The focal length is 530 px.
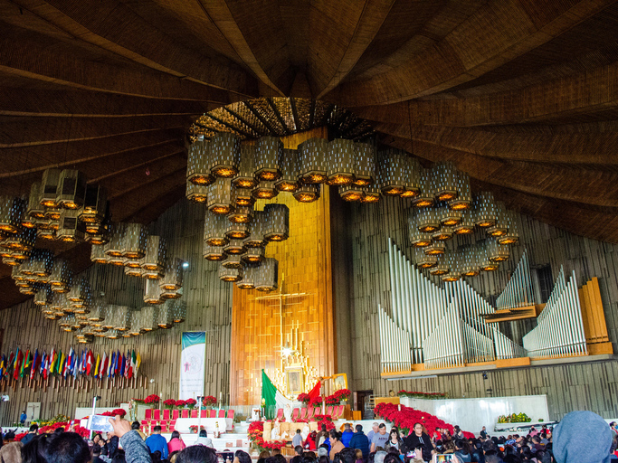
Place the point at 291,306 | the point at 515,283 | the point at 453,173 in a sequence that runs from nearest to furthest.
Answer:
the point at 453,173 < the point at 515,283 < the point at 291,306

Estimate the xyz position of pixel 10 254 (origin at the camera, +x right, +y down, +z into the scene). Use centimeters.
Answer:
(-873, 68, 1544)

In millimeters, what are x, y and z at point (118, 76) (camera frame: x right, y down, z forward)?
(-4204, -3416, 11649)

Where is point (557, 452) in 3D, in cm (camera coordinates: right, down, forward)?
(114, 102, 245)

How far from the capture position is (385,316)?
1908 cm

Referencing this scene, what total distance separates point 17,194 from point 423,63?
12.5 m

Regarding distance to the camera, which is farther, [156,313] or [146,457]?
[156,313]

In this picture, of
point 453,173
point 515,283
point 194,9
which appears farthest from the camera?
point 515,283

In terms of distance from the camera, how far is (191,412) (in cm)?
1601

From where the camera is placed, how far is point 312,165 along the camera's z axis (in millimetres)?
12471

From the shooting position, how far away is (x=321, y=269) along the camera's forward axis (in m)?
20.2

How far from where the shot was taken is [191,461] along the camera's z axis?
2891mm

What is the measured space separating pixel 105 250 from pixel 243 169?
6064 mm

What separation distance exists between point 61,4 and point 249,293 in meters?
14.6

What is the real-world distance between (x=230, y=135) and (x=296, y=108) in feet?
20.0

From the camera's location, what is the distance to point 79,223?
550 inches

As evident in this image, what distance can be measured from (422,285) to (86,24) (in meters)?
13.6

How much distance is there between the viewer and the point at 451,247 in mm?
19434

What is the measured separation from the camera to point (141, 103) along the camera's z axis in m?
13.5

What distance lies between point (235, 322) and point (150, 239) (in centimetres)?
631

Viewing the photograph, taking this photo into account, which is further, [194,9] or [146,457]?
[194,9]

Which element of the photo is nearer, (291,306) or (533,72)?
(533,72)

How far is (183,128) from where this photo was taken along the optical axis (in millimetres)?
17050
